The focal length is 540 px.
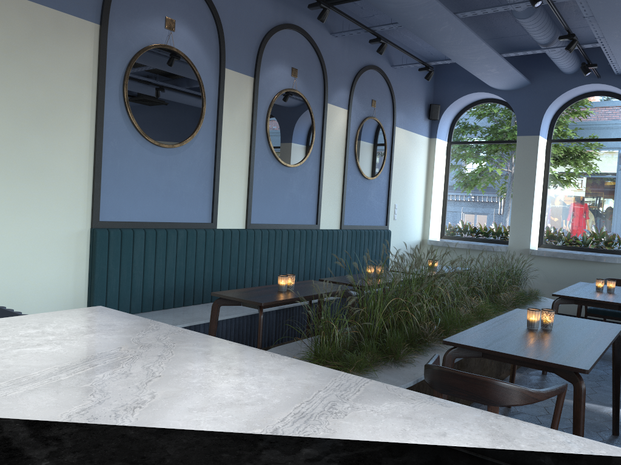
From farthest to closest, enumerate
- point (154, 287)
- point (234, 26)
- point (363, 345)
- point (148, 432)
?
point (234, 26)
point (154, 287)
point (363, 345)
point (148, 432)

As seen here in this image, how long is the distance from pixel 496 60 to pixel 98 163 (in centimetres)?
514

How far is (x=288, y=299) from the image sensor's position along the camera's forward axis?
3811 mm

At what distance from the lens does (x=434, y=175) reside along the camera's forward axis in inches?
353

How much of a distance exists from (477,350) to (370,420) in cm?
209

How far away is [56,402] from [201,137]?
14.2 ft

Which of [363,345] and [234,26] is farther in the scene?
[234,26]

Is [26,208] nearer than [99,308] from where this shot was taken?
No

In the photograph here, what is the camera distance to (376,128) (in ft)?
24.5

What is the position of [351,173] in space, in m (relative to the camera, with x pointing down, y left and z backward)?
(-0.78, -0.54, -7.06)

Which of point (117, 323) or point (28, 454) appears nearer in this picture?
point (28, 454)

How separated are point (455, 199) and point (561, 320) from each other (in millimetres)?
5766

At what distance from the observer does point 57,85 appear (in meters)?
3.81

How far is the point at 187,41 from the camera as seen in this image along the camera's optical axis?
470cm

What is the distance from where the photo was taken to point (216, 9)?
16.3 feet

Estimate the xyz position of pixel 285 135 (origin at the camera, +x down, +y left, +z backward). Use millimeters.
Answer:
(-1057, 275, -5879)

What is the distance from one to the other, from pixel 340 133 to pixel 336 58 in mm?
907

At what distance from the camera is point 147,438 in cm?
88

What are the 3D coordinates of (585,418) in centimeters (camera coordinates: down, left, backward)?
(136, -200, -392)

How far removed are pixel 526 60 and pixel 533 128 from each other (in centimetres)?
103

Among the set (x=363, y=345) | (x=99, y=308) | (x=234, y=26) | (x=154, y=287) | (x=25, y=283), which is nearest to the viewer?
(x=99, y=308)

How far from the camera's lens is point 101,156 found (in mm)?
4101

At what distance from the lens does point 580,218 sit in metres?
8.09
